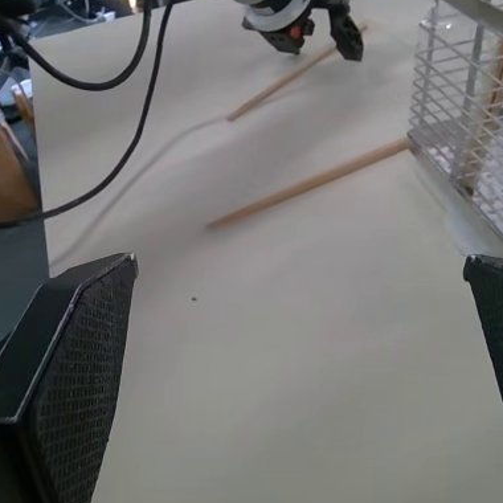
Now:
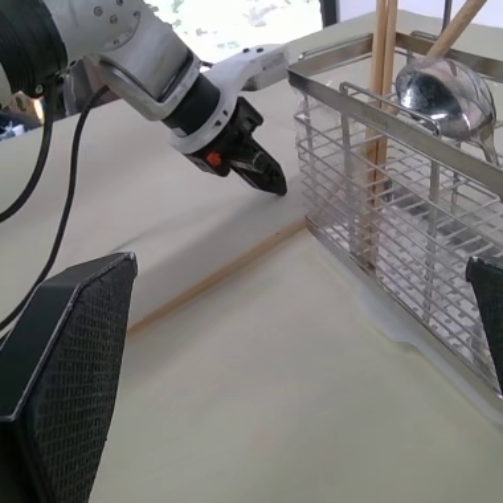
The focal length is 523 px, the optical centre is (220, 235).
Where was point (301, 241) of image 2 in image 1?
[399, 160]
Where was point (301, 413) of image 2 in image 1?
[377, 317]
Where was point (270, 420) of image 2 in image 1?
[347, 318]
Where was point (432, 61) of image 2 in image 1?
out of view
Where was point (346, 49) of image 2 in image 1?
out of view
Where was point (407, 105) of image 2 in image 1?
out of view
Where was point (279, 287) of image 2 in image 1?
[371, 199]
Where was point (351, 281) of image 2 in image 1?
[445, 204]
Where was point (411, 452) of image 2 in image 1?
[481, 368]
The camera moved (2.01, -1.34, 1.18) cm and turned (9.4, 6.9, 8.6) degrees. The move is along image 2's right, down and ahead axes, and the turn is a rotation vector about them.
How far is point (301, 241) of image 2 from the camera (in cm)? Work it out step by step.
In image 1: (399, 160)
Lens distortion: small
Corrected for the turn = (399, 160) rotated by (-9.4, -6.9, -8.6) degrees = (323, 227)
Parallax in x = 323 - 301 = 22 px
Pixels from centre = 323 - 220 = 103 px
Depth = (focal length · move right - pixels from centre · move ahead) / parallax = (523 · 2.01 - 103 · 1.18) / 22 = (1051.23 - 121.54) / 22 = 929.69 / 22 = 42.3 cm
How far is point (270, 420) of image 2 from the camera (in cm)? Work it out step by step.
In image 1: (347, 318)
Lens distortion: small
Corrected for the turn = (347, 318) rotated by (-9.4, -6.9, -8.6) degrees = (303, 390)
Parallax in x = 303 - 270 = 33 px
Pixels from centre = 303 - 220 = 83 px
Depth = (focal length · move right - pixels from centre · move ahead) / parallax = (523 · 2.01 - 83 · 1.18) / 33 = (1051.23 - 97.94) / 33 = 953.29 / 33 = 28.9 cm
